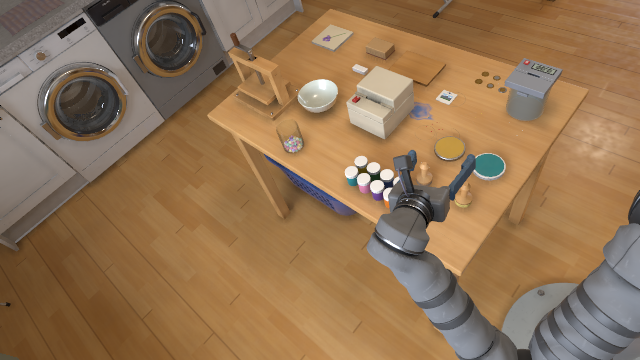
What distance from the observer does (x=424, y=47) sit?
1.469 m

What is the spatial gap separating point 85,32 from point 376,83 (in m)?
1.708

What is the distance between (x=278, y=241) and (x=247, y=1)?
1.687 metres

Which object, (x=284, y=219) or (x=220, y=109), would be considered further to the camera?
(x=284, y=219)

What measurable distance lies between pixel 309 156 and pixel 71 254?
1.713 metres

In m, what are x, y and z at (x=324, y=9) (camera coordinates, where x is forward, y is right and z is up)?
(3.101, 0.034, 1.304)

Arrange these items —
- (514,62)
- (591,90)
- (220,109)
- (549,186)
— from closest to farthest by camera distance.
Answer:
(220,109)
(549,186)
(591,90)
(514,62)

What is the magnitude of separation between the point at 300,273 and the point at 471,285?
75.1 cm

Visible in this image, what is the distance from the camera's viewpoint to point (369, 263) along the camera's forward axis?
6.062 feet

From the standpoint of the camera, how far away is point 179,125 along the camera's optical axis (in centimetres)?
267.4

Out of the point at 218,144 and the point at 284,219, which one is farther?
the point at 218,144

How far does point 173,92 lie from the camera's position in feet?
8.709

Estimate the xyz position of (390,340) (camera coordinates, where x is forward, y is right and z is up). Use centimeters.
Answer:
(164.0, 28.5, -64.9)

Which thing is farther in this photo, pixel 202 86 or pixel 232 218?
pixel 202 86

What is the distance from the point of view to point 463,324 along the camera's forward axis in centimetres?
63.6

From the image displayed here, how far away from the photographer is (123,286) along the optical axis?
204.9 cm

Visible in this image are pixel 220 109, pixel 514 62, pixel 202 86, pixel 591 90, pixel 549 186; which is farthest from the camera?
pixel 202 86

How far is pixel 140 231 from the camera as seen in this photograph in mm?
2230

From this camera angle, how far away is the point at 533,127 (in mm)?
1173

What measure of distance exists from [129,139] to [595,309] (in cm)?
260.5

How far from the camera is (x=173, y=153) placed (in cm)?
253.2

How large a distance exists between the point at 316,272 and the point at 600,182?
1356mm

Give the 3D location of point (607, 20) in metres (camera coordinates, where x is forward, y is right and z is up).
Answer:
(2.415, 1.713, 0.950)
